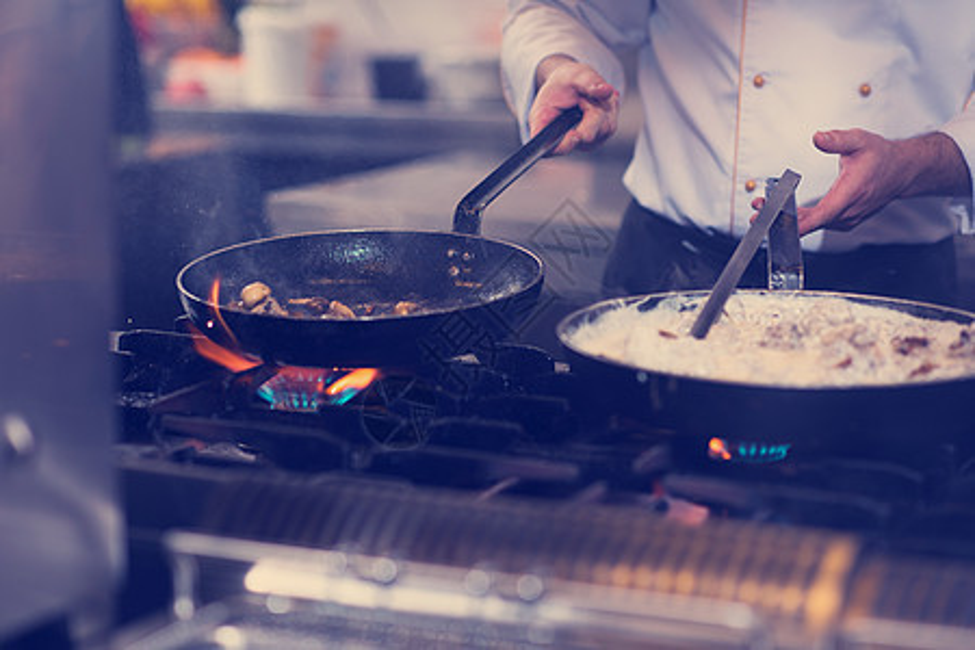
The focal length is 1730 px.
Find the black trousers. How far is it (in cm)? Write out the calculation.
Location: (824, 271)
Endpoints: (612, 254), (954, 276)
Size in pixels = sqrt((954 - 612)^2 + (276 - 254)^2) = 343 px
True size: about 34.8 cm
Depth = focal length * true size / size in pixels = 1730 * 34.8 / 343 = 175.5 cm
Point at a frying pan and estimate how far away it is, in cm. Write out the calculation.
Location: (380, 274)
Endpoints: (193, 321), (536, 256)
Size in pixels = sqrt((536 - 193)^2 + (321 - 256)^2) = 349 px
True size: about 30.8 cm
Depth = focal length * true size / size in pixels = 1730 * 30.8 / 349 = 152.7 cm
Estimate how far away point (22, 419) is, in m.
1.020
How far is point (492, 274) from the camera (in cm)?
154.1
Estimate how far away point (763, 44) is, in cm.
167.9
